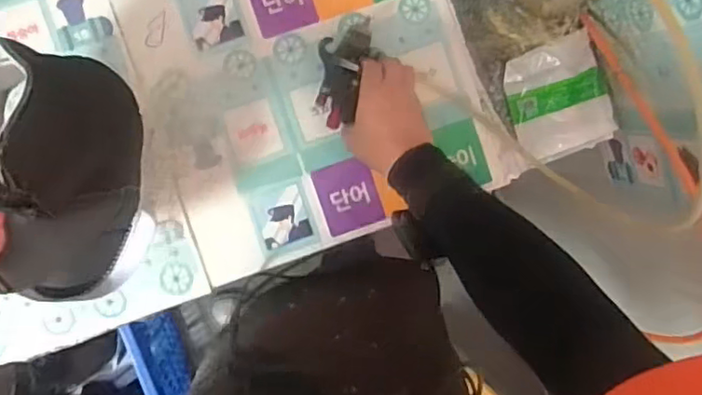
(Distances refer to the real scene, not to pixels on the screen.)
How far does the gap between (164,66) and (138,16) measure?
2.66 inches

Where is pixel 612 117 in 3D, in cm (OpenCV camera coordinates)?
(33.7, -10.3, 75.1)

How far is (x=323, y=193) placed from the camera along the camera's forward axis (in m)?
0.746

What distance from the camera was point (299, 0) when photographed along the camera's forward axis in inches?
28.36

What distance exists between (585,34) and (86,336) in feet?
2.397

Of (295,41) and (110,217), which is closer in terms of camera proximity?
(110,217)

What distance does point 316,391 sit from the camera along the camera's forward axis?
484mm

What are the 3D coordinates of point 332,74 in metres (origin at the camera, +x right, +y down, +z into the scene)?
(-0.021, -0.141, 0.666)

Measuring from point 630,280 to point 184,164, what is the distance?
0.624 metres

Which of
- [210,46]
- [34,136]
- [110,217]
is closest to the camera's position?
[34,136]

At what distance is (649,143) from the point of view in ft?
2.364

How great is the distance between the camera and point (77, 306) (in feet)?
2.456

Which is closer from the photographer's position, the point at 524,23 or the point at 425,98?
the point at 524,23

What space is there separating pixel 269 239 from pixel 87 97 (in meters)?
0.295

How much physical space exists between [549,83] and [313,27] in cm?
30.7

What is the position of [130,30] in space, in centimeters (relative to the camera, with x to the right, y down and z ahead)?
(-26.8, -20.4, 71.4)

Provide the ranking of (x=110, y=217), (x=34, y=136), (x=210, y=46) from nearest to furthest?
(x=34, y=136)
(x=110, y=217)
(x=210, y=46)

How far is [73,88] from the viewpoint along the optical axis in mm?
513

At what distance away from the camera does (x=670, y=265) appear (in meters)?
0.759

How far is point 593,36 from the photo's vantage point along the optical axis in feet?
2.402

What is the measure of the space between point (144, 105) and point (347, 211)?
281 mm

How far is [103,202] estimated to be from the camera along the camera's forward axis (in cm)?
57.8

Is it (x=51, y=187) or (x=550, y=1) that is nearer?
(x=51, y=187)
